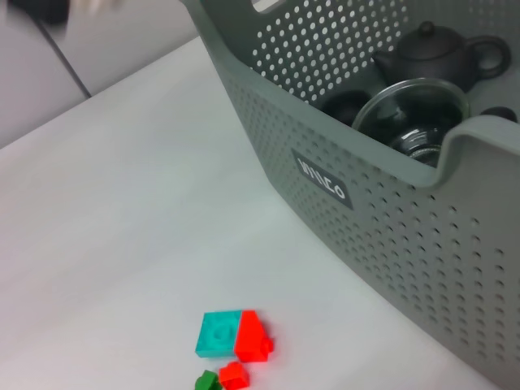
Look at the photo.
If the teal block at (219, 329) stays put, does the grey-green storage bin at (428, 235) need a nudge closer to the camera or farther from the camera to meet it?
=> Farther.
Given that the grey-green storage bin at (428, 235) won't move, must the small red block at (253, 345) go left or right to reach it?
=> Right.
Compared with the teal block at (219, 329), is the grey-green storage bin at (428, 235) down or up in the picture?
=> Up.
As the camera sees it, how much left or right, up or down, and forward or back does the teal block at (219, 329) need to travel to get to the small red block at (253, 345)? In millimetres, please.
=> Right: 24 millimetres; down: 4 millimetres; back: 23 millimetres.
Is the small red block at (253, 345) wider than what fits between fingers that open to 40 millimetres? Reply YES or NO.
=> NO.
